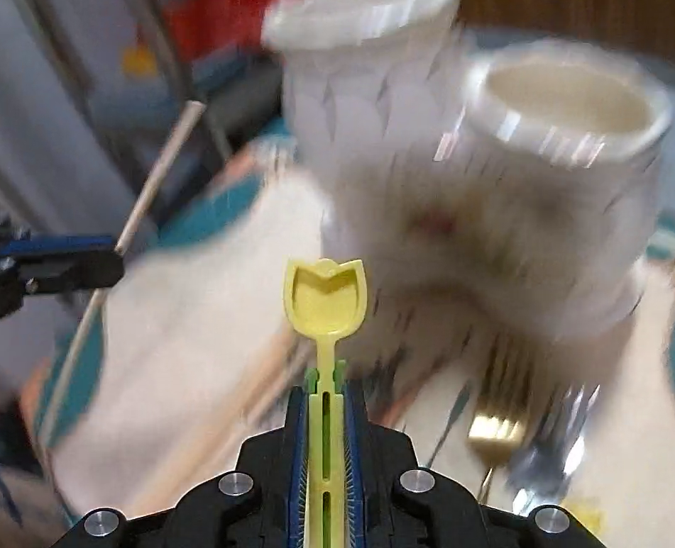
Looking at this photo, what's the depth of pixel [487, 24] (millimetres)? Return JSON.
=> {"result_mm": 1350}
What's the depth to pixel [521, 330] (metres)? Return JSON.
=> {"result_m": 0.191}
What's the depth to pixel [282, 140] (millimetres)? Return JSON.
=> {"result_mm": 354}
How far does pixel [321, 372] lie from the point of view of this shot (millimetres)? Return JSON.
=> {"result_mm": 118}
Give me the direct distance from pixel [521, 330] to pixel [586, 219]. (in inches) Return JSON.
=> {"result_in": 3.0}
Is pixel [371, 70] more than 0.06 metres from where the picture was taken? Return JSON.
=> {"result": true}
